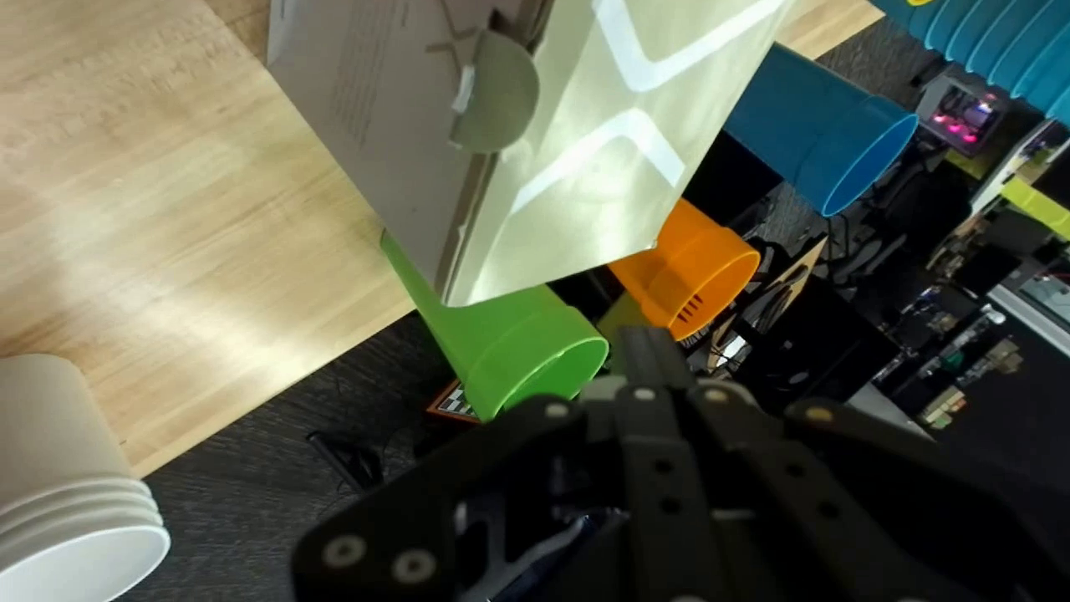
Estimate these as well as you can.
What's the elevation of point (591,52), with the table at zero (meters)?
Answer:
about 0.158 m
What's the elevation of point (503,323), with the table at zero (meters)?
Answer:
about 0.114 m
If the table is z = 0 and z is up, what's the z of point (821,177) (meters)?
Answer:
about 0.138 m
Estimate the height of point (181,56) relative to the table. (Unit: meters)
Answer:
about 0.000 m
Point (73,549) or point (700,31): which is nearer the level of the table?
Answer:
point (73,549)
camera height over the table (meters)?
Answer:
about 0.263 m
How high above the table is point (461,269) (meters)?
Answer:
about 0.157 m
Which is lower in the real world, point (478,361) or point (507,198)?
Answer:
point (478,361)
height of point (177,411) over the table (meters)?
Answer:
about 0.000 m
